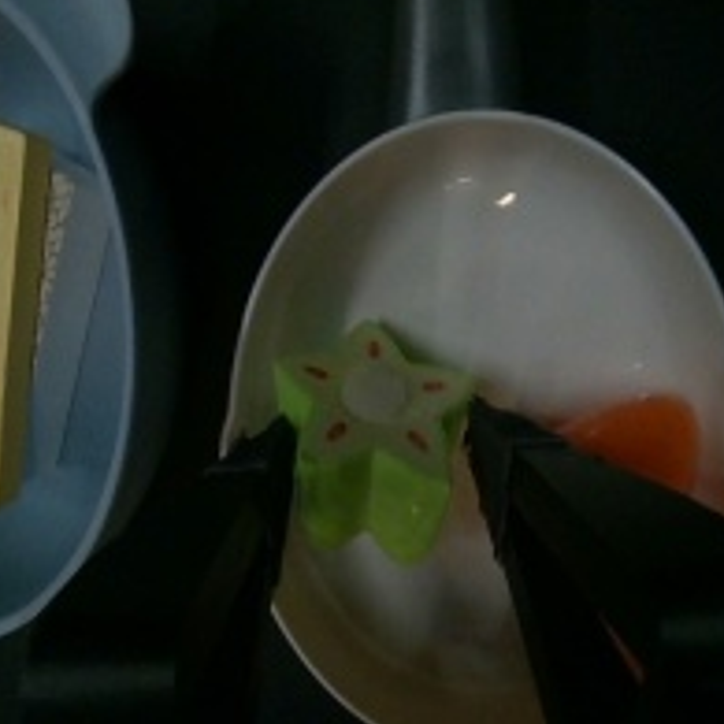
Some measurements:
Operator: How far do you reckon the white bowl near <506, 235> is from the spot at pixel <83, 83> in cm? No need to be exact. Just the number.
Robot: 10
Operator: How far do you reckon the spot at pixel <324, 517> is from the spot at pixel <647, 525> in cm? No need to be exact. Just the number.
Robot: 7
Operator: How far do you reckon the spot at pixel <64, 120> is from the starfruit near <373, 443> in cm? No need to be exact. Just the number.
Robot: 12
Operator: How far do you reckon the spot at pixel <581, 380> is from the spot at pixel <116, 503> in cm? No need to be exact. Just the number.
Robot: 12
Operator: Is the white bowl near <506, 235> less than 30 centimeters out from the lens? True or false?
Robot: true
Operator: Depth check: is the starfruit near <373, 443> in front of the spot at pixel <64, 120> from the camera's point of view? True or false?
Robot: true
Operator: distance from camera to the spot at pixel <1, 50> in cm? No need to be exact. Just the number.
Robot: 16
